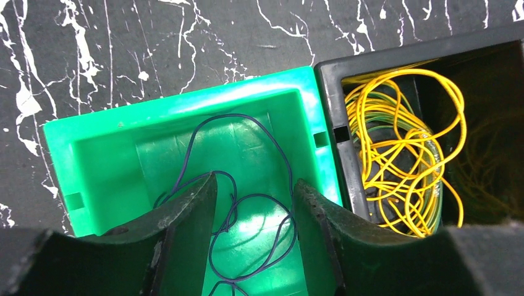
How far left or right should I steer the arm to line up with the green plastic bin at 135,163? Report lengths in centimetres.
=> left by 7.9
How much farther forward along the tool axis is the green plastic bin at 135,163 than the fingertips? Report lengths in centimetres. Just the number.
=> 2.6
